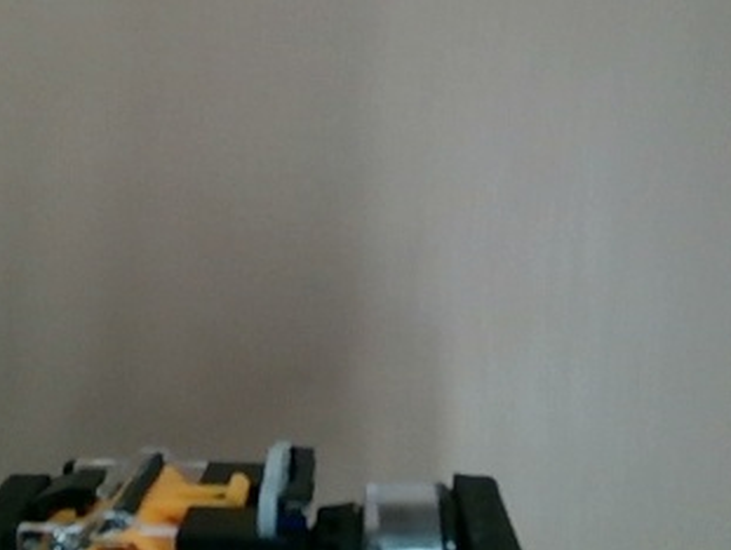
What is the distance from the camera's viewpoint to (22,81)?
27.3 centimetres

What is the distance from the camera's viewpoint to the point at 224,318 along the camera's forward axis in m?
0.272

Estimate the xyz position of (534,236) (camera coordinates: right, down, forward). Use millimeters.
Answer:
(49, -12, 271)

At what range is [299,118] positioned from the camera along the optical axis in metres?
0.272

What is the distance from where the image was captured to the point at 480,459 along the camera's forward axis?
270 millimetres

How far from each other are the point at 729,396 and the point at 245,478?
17.5 centimetres

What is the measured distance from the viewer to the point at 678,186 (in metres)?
0.271

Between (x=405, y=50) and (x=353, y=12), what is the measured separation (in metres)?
0.020

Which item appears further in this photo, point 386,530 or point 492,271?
point 492,271

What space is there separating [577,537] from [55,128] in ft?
0.643

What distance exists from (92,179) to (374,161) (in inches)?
3.39

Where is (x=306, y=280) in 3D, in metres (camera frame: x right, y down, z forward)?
(-0.018, 0.001, 0.271)

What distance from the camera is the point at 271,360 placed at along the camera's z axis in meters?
0.271

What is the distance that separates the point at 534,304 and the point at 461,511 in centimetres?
13.4

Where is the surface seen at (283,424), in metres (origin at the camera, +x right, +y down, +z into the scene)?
(-0.024, 0.043, 0.271)

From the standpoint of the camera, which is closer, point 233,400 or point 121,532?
point 121,532

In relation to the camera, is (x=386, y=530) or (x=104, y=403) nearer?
(x=386, y=530)

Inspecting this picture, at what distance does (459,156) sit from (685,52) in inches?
2.93

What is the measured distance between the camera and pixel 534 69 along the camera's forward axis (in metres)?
0.272

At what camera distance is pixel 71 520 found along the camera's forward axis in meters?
0.135

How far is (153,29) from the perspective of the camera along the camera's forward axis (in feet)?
0.896
